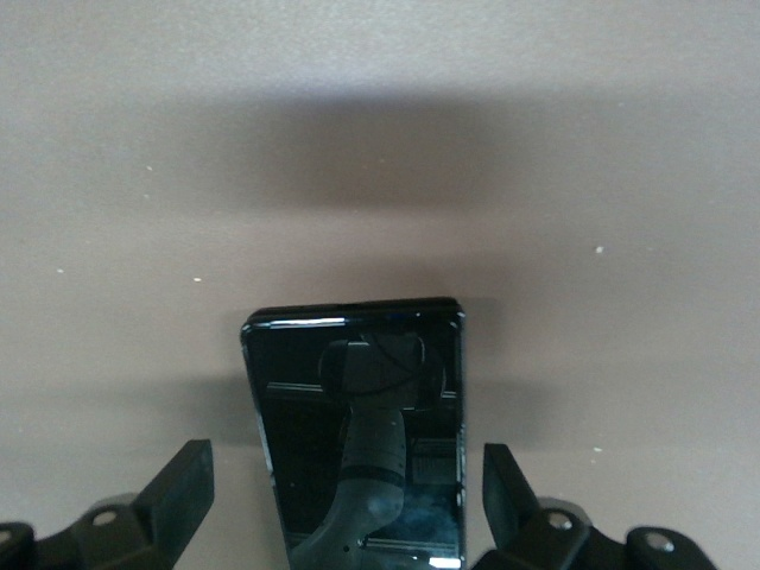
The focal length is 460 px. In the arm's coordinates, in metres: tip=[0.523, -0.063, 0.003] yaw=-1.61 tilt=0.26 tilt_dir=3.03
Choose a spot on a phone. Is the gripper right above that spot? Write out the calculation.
Phone: at (360, 423)
Where the gripper would land: (352, 454)
Offset right in the picture ≈ 0.003 m
Offset up in the picture ≈ 0.015 m
Picture right, in the arm's axes = (cos(yaw), sin(yaw)) = (cos(-1.61), sin(-1.61)) = (-0.039, -0.999)
Picture up, in the arm's axes = (-sin(yaw), cos(yaw)) = (0.999, -0.039)
Move = offset right × picture right + offset up × picture up = 0.003 × (-0.039, -0.999) + 0.015 × (0.999, -0.039) = (0.015, -0.004) m
Goal = tip + move = (0.523, -0.063) + (0.015, -0.004) = (0.538, -0.067) m
Distance to move = √(0.015² + (-0.004)²) = 0.016 m
Lined up (within 0.02 m)? 0.016 < 0.02, so yes
